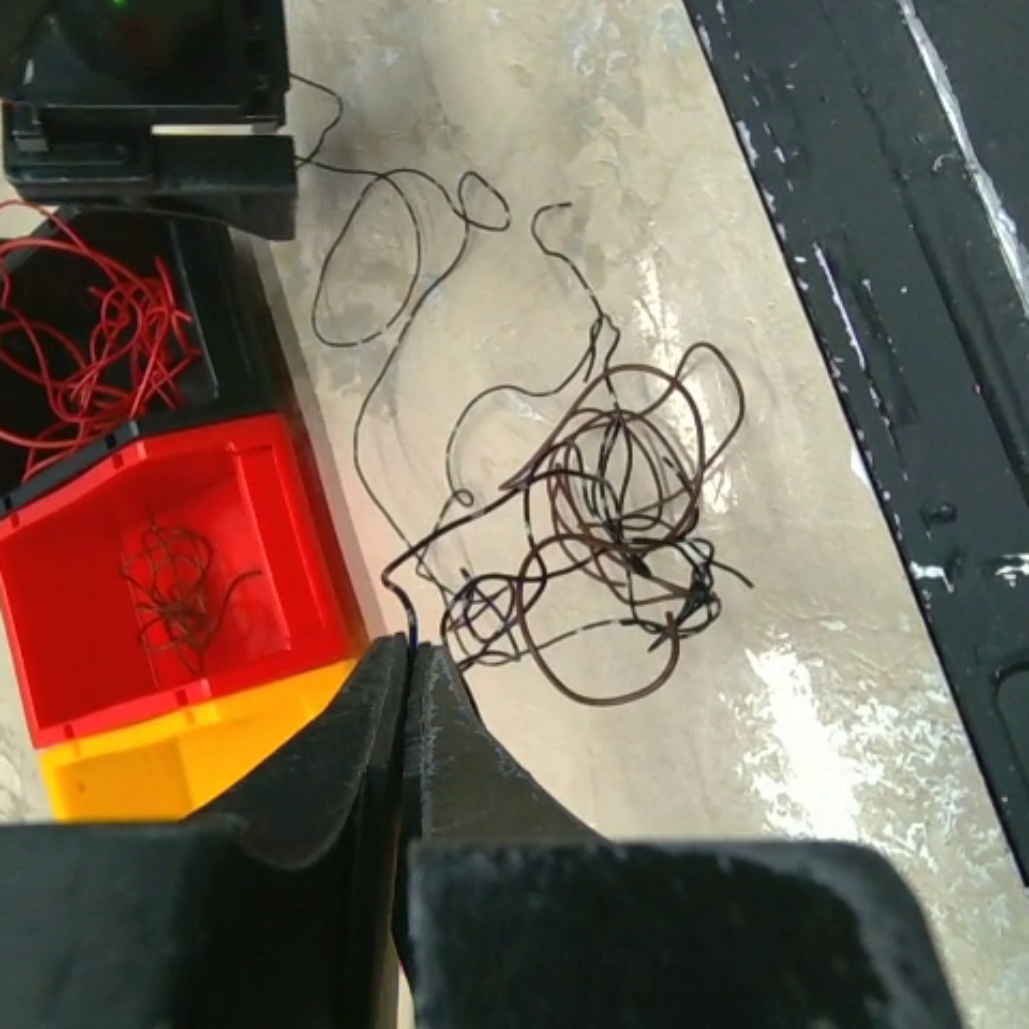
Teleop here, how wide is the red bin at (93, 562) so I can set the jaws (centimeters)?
12.0
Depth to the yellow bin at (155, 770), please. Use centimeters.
47.0
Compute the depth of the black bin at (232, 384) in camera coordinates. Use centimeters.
39.3
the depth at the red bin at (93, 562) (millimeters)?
478
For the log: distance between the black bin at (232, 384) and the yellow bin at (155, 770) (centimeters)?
22.8
